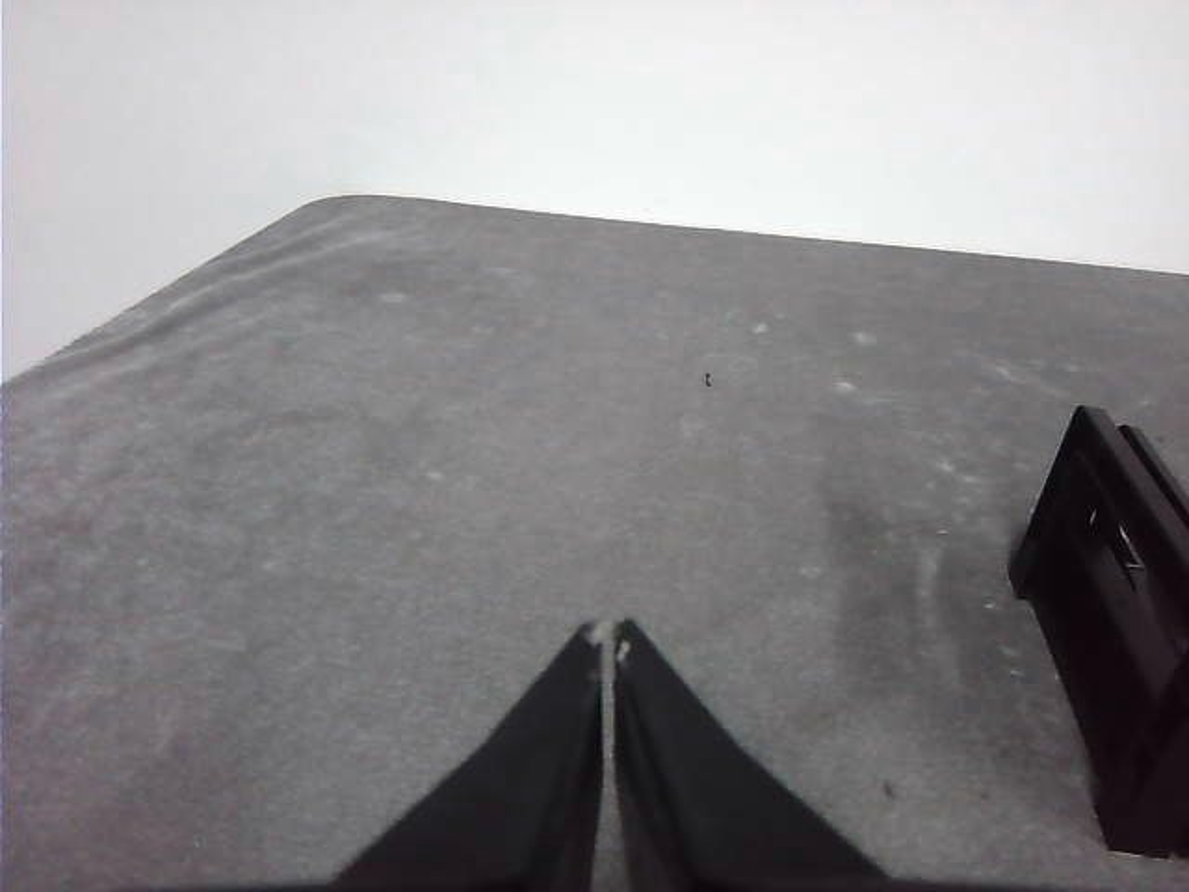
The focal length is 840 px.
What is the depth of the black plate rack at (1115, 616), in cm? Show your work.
Actual span ~ 13.3 cm
Edges: (1098, 409), (1098, 824)
Apparent span = 824 - 409 = 415 px
Depth = focal length * actual span / apparent span = 840 * 13.3 / 415 = 26.9 cm
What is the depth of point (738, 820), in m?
0.074
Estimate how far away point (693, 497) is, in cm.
37.6
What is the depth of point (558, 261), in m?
0.638
